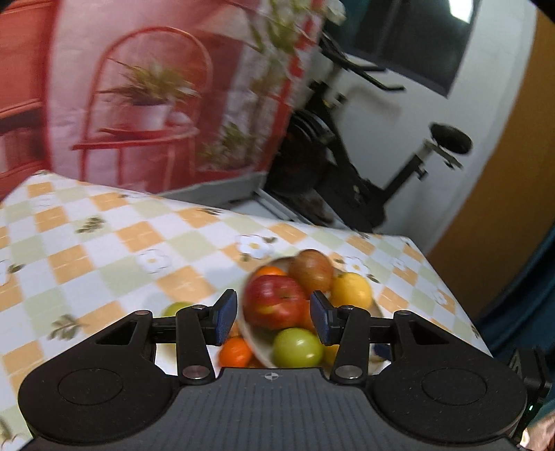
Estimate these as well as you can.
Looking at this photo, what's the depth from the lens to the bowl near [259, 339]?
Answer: about 23.1 cm
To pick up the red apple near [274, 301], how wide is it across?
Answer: about 5.6 cm
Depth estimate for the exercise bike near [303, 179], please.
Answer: about 126.1 cm
